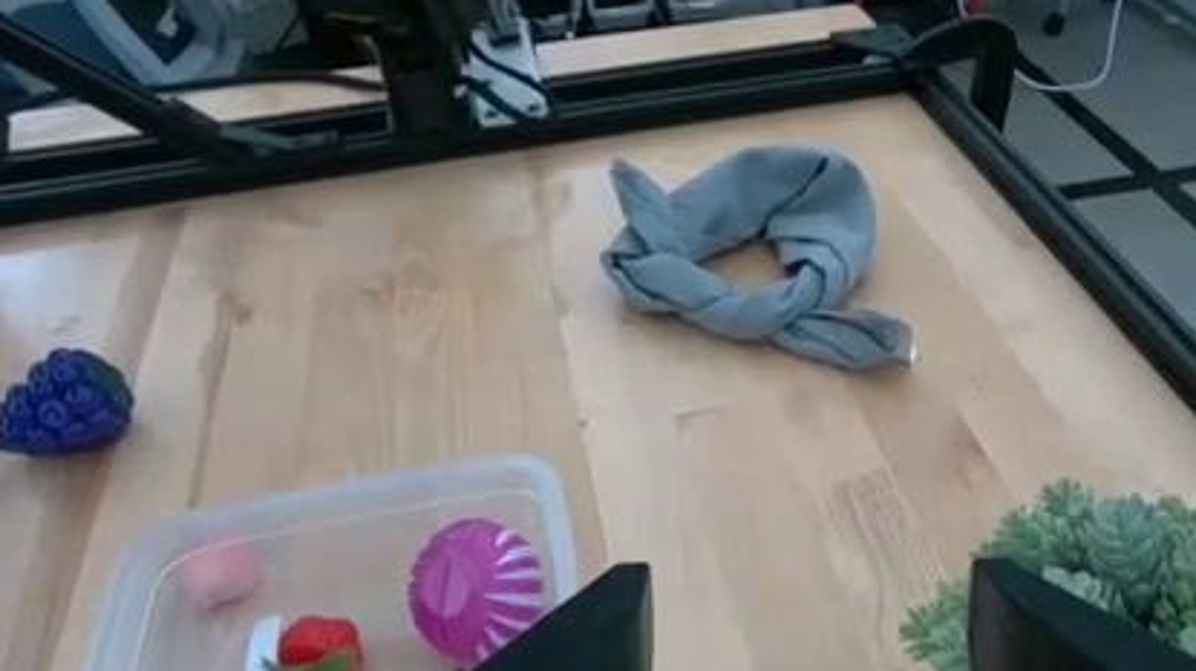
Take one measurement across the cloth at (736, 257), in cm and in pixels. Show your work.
Actual size ≈ 15.2 cm
Endpoints: (603, 257), (868, 257)
Size in pixels = 868 - 603 = 265 px
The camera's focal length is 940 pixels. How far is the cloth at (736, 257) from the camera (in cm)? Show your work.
Distance = focal length · actual size / size in pixels = 940 · 15.2 / 265 = 53.9 cm
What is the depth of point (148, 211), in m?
0.640
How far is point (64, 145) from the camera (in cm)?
66.9
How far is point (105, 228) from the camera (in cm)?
62.7
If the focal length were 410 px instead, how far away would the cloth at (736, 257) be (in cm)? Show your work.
Distance = focal length · actual size / size in pixels = 410 · 15.2 / 265 = 23.5 cm
